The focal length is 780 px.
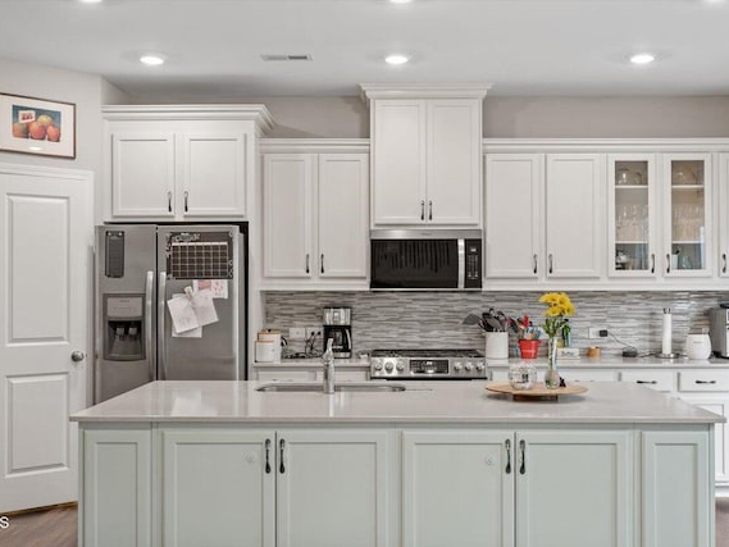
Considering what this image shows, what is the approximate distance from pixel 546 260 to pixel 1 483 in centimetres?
365

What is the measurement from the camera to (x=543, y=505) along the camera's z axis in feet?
9.84

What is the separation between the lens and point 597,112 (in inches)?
219

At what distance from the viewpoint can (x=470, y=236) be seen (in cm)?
515

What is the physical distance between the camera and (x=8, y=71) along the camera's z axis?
15.3ft

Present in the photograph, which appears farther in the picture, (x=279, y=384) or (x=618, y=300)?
(x=618, y=300)

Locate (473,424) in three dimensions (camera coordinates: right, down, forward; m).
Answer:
(0.42, 0.59, 3.03)

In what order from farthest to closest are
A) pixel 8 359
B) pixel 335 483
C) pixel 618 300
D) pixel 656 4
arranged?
1. pixel 618 300
2. pixel 8 359
3. pixel 656 4
4. pixel 335 483

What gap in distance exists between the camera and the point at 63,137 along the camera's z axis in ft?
15.9

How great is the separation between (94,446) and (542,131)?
382 centimetres

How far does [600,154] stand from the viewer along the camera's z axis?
523cm

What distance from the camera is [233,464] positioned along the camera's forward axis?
3.06 metres

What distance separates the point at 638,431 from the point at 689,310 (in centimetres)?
287

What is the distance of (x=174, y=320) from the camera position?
4.77 meters

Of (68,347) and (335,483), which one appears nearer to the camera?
(335,483)

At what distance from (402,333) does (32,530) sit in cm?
265

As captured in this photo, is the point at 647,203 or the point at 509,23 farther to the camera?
the point at 647,203

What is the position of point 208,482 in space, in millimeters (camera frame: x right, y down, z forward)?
(-611, 816, 3054)

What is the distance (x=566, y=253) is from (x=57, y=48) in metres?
3.40

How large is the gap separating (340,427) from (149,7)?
225 cm

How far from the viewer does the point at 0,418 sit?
15.0 feet

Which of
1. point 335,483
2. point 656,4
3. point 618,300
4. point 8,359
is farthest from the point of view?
point 618,300

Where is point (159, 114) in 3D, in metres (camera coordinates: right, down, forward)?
(-1.32, -1.02, 5.03)
